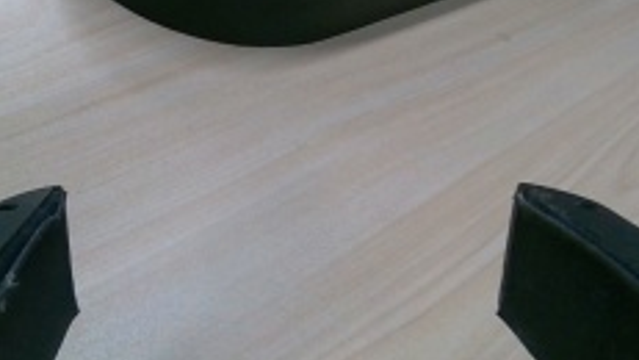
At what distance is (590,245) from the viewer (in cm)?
8.4

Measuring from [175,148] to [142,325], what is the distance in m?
0.059

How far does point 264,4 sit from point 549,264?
0.481 ft

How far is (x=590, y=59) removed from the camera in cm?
29.5

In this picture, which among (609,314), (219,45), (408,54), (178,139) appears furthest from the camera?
(408,54)

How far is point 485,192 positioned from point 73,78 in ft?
0.481

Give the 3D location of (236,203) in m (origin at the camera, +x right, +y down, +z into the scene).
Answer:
(-0.026, 0.007, 0.182)

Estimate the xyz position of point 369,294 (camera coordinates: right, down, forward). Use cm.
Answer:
(1.4, 3.4, 18.1)

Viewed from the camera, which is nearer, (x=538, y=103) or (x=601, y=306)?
(x=601, y=306)

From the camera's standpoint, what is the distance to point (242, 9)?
208 mm

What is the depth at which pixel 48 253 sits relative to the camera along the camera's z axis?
0.083 m

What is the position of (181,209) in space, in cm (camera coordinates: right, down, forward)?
(-4.1, 0.9, 17.4)

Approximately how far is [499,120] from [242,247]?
0.410 ft

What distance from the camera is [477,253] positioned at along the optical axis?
0.204 metres

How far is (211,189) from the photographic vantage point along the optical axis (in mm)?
182

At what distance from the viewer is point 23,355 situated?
0.245 ft

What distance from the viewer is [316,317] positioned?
0.171 m

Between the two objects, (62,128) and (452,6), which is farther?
(452,6)

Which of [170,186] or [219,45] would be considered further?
[219,45]

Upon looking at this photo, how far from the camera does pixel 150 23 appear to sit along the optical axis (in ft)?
0.697

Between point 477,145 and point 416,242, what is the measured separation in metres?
0.057

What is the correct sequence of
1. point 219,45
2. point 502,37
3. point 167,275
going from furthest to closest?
1. point 502,37
2. point 219,45
3. point 167,275

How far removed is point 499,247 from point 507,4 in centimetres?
14.2
